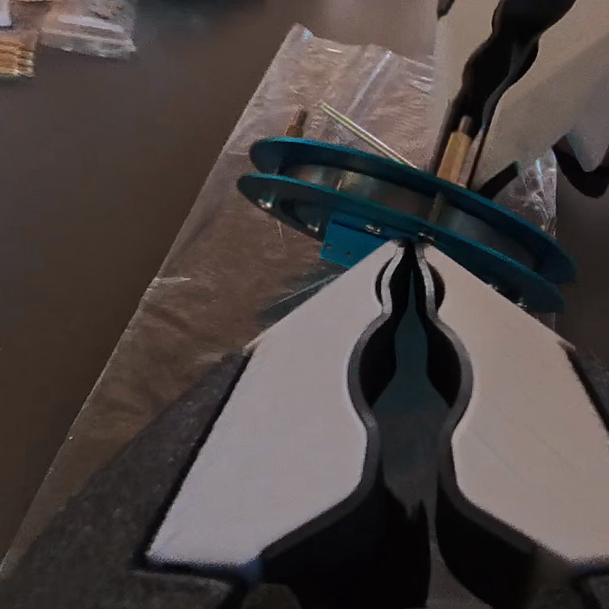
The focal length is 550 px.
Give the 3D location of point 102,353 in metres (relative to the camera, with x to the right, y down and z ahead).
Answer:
(-0.072, 0.018, 0.231)

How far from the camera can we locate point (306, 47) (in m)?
0.344

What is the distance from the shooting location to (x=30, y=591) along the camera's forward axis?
6.9cm

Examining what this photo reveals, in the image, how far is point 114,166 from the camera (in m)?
0.282

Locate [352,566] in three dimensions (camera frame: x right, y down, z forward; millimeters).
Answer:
(7, 35, 74)

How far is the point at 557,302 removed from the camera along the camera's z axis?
0.497ft

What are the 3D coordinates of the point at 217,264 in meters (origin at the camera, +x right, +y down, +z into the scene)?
(-0.034, -0.018, 0.254)

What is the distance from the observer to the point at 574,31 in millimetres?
143

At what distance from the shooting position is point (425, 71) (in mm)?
340

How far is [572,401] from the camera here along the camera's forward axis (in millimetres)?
78

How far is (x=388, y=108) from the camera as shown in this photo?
1.045 feet

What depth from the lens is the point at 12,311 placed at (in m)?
0.239
